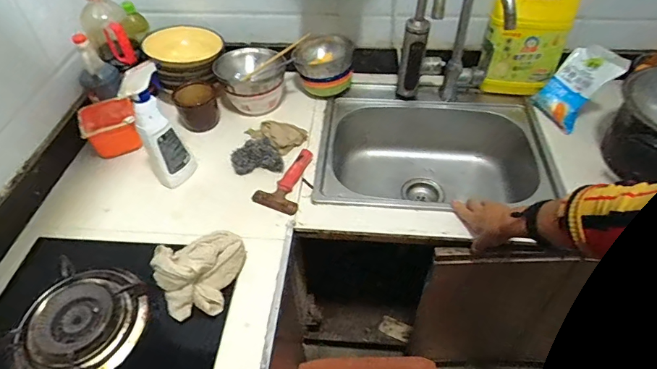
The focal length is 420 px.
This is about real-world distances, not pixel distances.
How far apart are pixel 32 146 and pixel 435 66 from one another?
0.904 meters

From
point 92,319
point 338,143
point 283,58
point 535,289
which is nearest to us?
point 92,319

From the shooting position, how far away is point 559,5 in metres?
0.991

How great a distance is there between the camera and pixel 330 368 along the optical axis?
3.311ft

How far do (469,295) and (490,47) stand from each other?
79.2cm

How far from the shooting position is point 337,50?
1.075 m

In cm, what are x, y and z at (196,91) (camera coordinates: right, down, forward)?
(-32.0, -22.5, 102.0)

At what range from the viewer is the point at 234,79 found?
1.020 meters

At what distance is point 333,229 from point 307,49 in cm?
52.3

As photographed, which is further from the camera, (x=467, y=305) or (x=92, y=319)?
(x=467, y=305)

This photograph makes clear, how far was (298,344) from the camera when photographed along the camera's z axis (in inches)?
49.76

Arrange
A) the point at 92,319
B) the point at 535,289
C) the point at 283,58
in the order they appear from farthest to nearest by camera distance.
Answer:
the point at 535,289, the point at 283,58, the point at 92,319

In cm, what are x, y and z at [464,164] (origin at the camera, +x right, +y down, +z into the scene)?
(37.2, -5.4, 114.8)

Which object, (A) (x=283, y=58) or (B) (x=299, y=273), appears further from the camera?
(B) (x=299, y=273)

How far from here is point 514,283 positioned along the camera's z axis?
1357 millimetres

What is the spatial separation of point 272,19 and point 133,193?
0.571 m

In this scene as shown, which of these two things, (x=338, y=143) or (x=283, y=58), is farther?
(x=338, y=143)

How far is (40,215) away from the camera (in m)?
0.852

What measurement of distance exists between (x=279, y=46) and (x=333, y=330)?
874 mm

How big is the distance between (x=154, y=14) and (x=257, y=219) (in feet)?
2.194

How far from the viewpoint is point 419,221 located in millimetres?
823

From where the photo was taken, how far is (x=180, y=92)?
39.79 inches

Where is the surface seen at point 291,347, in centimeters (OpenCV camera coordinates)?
(-10.9, 48.5, 124.9)
